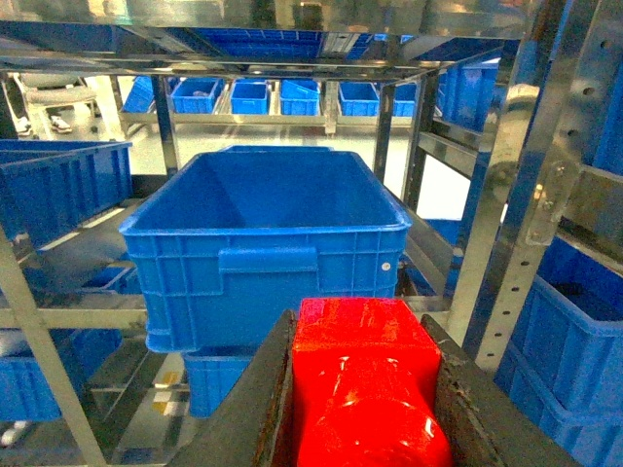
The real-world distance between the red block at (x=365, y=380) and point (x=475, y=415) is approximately 1.9 cm.
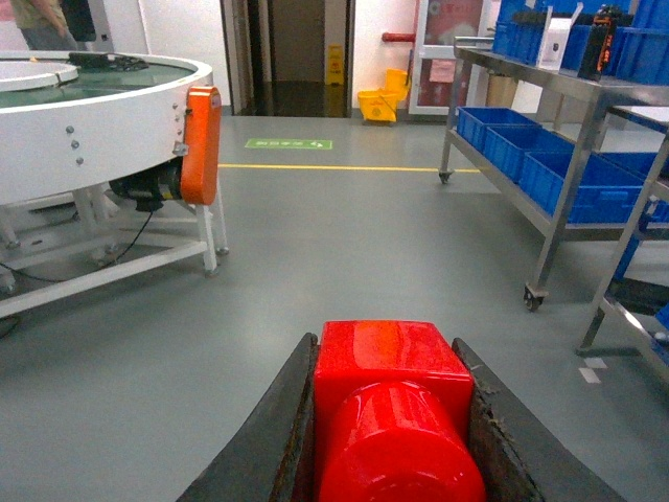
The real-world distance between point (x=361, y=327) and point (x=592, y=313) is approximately 164.6 cm.
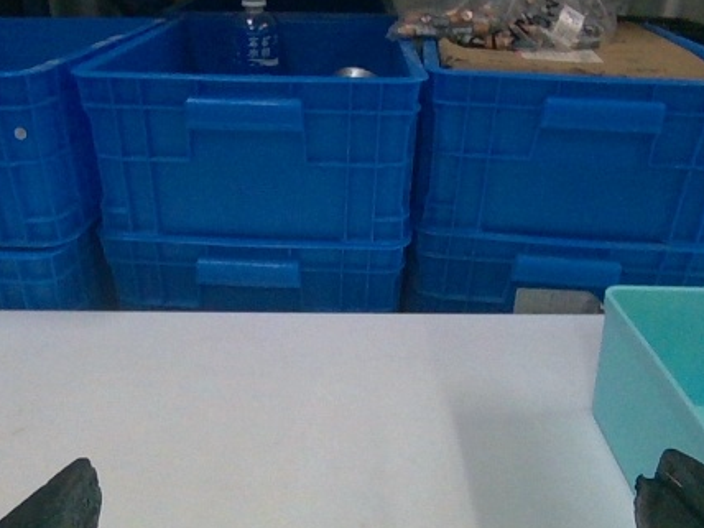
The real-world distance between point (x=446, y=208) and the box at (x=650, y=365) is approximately 31.5 cm.
